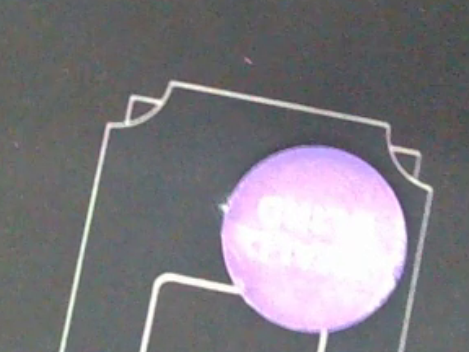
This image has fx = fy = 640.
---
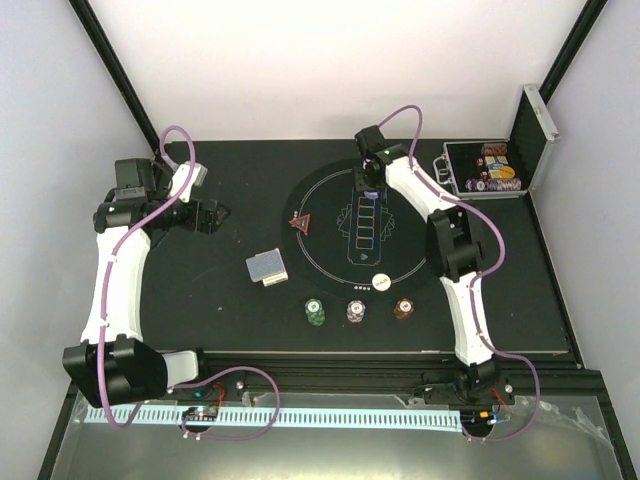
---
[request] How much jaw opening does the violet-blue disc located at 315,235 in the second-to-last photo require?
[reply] ~0.047 metres
